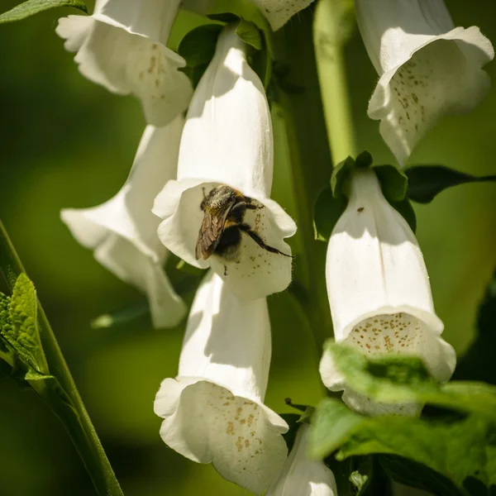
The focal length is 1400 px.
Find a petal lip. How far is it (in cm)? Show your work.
Location: (252, 256)
Opposite edges: (156, 198), (290, 273)
Apparent size = √((290 − 156)² + (273 − 198)²) = 154 px
Real size ≈ 2.8 cm
Depth = focal length × real size / apparent size = 1400 × 2.8 / 154 = 25.5 cm
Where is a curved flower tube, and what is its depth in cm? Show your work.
Location: (235, 165)
Opposite edges: (220, 36), (237, 294)
Apparent size = √((237 − 220)² + (294 − 36)²) = 259 px
Real size ≈ 4.8 cm
Depth = focal length × real size / apparent size = 1400 × 4.8 / 259 = 25.9 cm
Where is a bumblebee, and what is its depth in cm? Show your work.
Location: (226, 225)
Opposite edges: (221, 184), (231, 261)
Apparent size = √((231 − 221)² + (261 − 184)²) = 78 px
Real size ≈ 1.5 cm
Depth = focal length × real size / apparent size = 1400 × 1.5 / 78 = 26.9 cm
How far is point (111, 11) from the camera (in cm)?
25.7
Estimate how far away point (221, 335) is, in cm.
26.3
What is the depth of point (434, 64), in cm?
26.5
